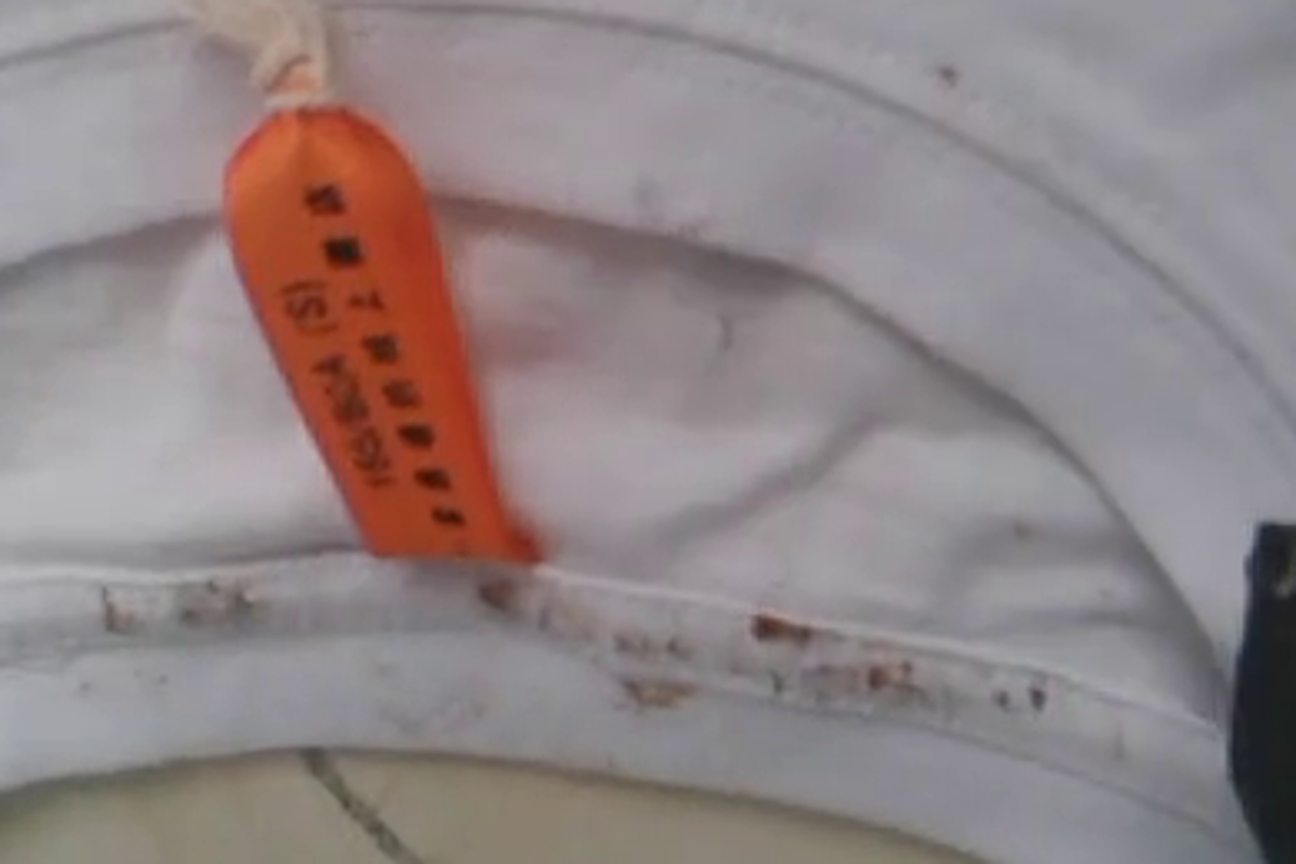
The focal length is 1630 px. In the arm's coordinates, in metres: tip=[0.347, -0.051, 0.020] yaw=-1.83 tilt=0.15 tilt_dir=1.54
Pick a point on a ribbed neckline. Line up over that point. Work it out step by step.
Ribbed neckline: at (613, 646)
Where the gripper would land: (644, 415)
Offset right in the picture ~ -0.002 m
Offset up in the picture ~ -0.024 m
Picture right, in the arm's axes = (cos(yaw), sin(yaw)) = (cos(-1.83), sin(-1.83)) = (-0.256, -0.967)
Picture up, in the arm's axes = (-sin(yaw), cos(yaw)) = (0.967, -0.256)
Move = offset right * picture right + offset up * picture up = -0.002 * (-0.256, -0.967) + (-0.024) * (0.967, -0.256) = (-0.023, 0.008) m
Target = tip + move = (0.347, -0.051) + (-0.023, 0.008) = (0.324, -0.043) m
Distance to move = sqrt((-0.023)**2 + 0.008**2) = 0.024 m
Lined up before the move (within 0.02 m)? 0.024 >= 0.02, so no
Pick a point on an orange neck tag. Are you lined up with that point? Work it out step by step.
Orange neck tag: at (373, 333)
Where the gripper would land: (644, 415)
Offset right in the picture ~ -0.021 m
Offset up in the picture ~ 0.014 m
Picture right, in the arm's axes = (cos(yaw), sin(yaw)) = (cos(-1.83), sin(-1.83)) = (-0.256, -0.967)
Picture up, in the arm's axes = (-sin(yaw), cos(yaw)) = (0.967, -0.256)
Move = offset right * picture right + offset up * picture up = -0.021 * (-0.256, -0.967) + 0.014 * (0.967, -0.256) = (0.019, 0.017) m
Target = tip + move = (0.347, -0.051) + (0.019, 0.017) = (0.366, -0.034) m
Distance to move = sqrt(0.019**2 + 0.017**2) = 0.025 m
Lined up (within 0.02 m)? 0.025 >= 0.02, so no
